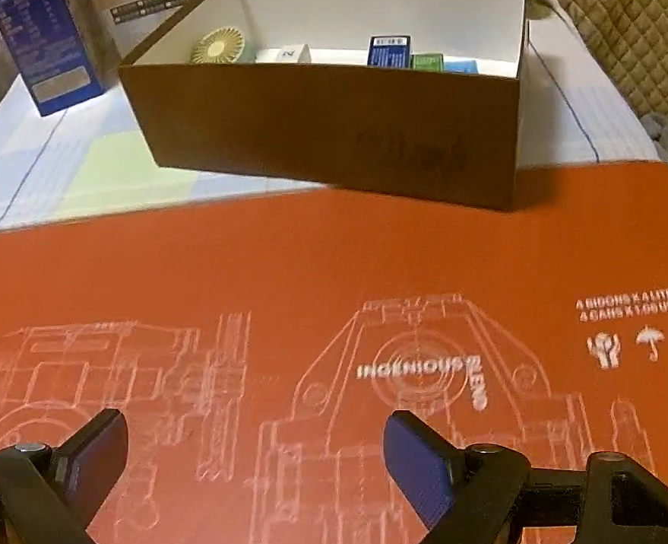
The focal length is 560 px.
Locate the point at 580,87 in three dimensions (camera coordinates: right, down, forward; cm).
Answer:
(26.8, -19.5, 54.6)

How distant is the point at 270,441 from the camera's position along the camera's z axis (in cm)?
33.2

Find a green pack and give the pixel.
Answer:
[427, 61]

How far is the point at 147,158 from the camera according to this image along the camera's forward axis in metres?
0.55

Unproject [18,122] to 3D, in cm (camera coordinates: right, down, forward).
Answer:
(-41.7, -20.5, 66.0)

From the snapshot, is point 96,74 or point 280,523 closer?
point 280,523

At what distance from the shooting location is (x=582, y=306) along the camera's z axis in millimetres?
370

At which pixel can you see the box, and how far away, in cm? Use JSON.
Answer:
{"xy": [334, 132], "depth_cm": 43.7}

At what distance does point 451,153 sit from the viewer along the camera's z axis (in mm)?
416

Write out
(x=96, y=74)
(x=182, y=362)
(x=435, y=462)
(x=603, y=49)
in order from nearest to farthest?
1. (x=435, y=462)
2. (x=182, y=362)
3. (x=96, y=74)
4. (x=603, y=49)

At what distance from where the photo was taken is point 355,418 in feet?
1.11

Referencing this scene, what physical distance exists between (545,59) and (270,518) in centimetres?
55.3

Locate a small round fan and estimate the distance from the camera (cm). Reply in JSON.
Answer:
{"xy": [220, 48], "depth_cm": 54.6}

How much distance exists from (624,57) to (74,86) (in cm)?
80.5

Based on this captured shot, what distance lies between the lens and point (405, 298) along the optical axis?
39.6 cm

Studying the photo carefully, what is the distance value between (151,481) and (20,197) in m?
0.38

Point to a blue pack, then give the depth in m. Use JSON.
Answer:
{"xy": [389, 49], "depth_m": 0.503}

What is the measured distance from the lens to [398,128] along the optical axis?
413 mm

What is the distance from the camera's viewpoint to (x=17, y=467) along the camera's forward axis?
7.6 centimetres

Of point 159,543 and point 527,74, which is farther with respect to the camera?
point 527,74

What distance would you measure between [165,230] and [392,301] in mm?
212
